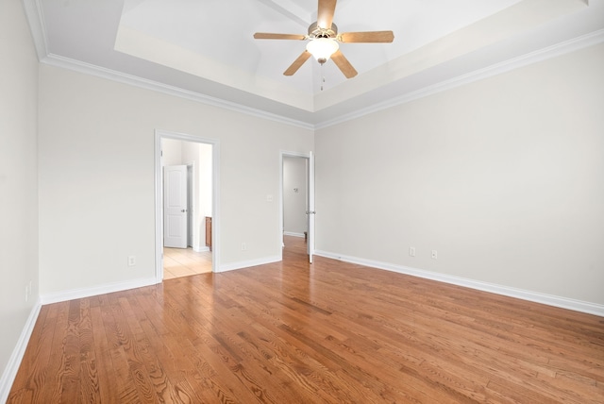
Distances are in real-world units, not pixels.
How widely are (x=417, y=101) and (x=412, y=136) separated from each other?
0.53 m

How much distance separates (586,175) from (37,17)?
18.2 ft

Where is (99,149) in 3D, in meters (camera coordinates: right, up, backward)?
(-2.53, 0.65, -3.34)

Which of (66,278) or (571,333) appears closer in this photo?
(571,333)

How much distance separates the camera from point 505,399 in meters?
1.59

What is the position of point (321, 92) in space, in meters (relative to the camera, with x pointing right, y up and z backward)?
(0.34, 1.96, -4.76)

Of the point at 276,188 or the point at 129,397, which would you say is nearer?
the point at 129,397

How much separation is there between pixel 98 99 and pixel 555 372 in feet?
16.9

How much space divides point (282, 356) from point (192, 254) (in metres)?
4.31

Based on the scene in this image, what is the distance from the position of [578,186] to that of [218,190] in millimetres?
4586

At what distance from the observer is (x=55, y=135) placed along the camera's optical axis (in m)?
3.06

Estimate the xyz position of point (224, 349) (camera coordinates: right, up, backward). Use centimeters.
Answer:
(-62, -117, -212)

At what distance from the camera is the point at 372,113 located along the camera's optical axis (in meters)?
4.72

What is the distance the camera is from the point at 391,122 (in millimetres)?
4461

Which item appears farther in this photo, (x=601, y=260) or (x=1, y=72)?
(x=601, y=260)

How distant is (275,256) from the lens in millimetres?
5156

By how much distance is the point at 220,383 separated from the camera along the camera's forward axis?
1.73 metres

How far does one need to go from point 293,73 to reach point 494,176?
2813 mm

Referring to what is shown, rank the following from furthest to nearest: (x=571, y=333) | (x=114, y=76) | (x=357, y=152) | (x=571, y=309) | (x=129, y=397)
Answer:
(x=357, y=152)
(x=114, y=76)
(x=571, y=309)
(x=571, y=333)
(x=129, y=397)

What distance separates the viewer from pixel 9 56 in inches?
72.0

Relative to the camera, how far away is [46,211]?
119 inches

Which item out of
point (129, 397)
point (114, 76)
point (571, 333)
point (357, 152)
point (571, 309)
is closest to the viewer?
point (129, 397)

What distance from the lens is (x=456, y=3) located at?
2939mm
